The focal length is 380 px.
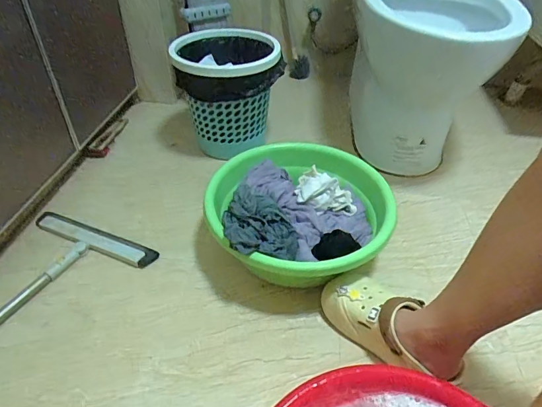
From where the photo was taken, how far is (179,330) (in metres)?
0.660

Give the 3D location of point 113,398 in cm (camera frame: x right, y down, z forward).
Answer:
(-24.0, 29.7, 57.7)

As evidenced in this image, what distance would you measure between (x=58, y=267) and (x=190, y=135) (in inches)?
17.90

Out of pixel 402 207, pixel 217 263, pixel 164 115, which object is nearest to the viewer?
pixel 217 263

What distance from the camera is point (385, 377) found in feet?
1.607

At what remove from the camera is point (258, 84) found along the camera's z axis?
87.2 cm

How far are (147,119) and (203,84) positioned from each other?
1.653 ft

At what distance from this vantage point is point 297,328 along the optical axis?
2.199 feet

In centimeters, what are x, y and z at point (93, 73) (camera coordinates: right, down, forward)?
(-49.2, -36.2, 105.1)

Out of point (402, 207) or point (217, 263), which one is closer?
point (217, 263)

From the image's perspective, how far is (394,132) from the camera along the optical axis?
3.101 feet

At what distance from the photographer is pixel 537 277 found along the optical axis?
0.433 m

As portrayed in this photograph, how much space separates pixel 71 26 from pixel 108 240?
0.547 m

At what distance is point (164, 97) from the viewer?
1175mm

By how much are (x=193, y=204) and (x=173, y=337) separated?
13.60 inches

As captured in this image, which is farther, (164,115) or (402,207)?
(164,115)

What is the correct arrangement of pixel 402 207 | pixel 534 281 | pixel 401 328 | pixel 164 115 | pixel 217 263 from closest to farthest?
pixel 534 281 < pixel 401 328 < pixel 217 263 < pixel 402 207 < pixel 164 115

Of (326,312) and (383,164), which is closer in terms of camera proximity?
(326,312)

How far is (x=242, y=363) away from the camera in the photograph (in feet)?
2.043

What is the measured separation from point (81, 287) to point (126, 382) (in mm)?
214

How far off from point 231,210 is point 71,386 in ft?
1.217

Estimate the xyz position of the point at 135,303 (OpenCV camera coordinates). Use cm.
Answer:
(-24.8, 18.4, 69.5)

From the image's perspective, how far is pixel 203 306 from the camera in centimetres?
69.4
